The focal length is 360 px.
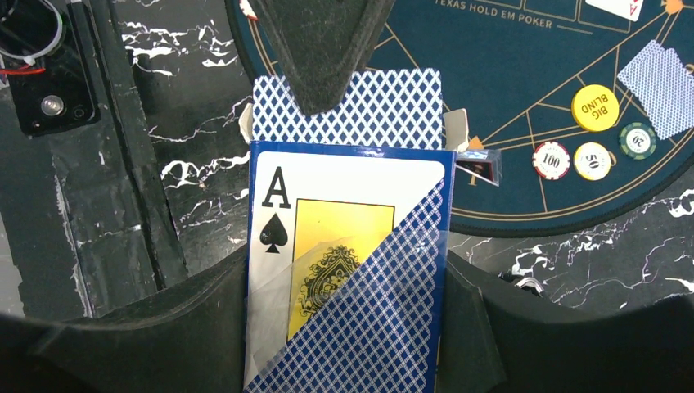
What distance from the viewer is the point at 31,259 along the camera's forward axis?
13.01 inches

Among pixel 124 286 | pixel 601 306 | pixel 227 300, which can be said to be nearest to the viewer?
pixel 227 300

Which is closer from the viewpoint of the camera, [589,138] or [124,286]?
[124,286]

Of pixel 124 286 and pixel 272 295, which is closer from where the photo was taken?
pixel 272 295

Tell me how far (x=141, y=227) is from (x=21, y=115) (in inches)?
6.23

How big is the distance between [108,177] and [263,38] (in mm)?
207

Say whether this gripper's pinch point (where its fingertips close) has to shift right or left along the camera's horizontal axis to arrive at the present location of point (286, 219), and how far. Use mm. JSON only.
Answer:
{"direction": "left", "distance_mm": 18}

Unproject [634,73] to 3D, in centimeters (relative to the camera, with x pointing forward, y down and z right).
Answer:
(38.5, -13.9, 31.5)

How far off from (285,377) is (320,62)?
9.8cm

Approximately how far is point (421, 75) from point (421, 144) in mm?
22

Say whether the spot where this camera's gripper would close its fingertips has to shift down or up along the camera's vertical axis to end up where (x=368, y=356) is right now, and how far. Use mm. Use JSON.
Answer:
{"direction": "down", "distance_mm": 29}

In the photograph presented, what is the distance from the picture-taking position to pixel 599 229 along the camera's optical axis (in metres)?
0.37

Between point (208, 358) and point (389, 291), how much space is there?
5.3 centimetres

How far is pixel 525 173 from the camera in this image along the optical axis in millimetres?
367

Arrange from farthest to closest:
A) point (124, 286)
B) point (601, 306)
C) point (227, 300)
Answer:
point (601, 306), point (124, 286), point (227, 300)

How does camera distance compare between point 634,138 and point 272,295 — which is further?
point 634,138

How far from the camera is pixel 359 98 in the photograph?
115 millimetres

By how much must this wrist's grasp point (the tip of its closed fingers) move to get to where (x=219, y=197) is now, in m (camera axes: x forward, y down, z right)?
(0.200, -0.021, -0.124)

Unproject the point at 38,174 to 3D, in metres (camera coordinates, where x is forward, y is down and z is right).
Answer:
(0.339, -0.024, -0.299)

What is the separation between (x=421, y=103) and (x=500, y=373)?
0.08 m

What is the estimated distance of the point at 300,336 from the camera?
0.11 m

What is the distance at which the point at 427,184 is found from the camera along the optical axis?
4.24 inches

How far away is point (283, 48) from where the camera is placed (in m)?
0.10

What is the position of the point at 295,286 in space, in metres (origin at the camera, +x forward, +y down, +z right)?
(0.112, 0.027, -0.017)

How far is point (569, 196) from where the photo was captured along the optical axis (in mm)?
368

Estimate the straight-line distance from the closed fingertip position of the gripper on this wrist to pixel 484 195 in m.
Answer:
0.26

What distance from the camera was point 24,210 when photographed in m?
0.33
